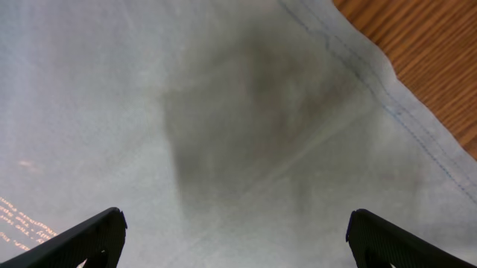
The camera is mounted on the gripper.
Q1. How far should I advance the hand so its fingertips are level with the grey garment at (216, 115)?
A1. approx. 2.5in

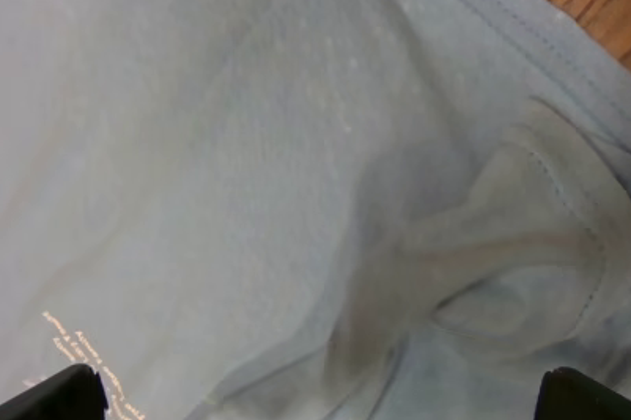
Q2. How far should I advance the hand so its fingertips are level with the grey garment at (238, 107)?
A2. approx. 4.9in

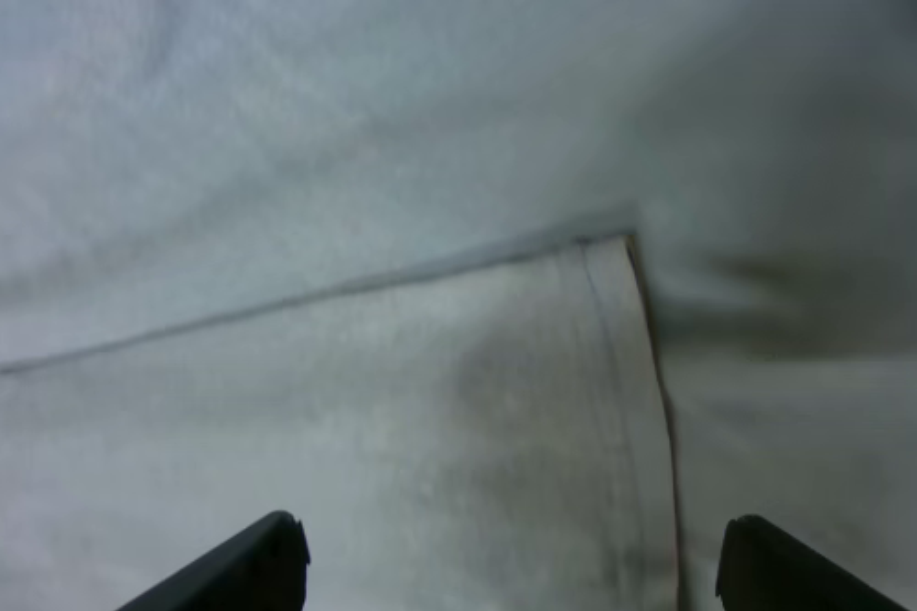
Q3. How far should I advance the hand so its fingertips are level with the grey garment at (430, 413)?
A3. approx. 2.5in

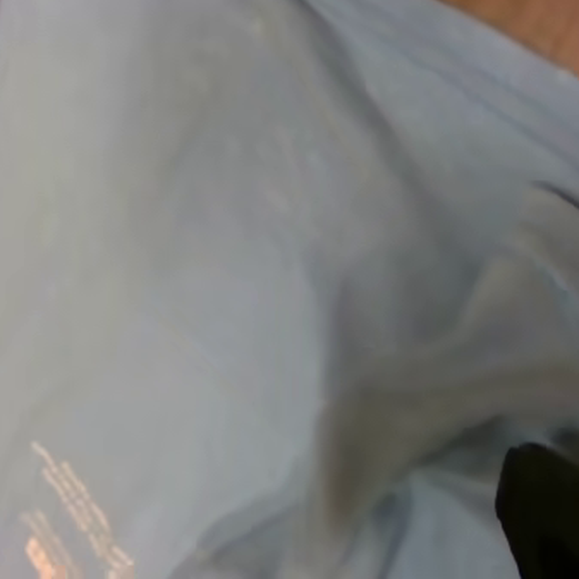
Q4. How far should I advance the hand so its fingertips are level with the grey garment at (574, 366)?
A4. approx. 1.4in

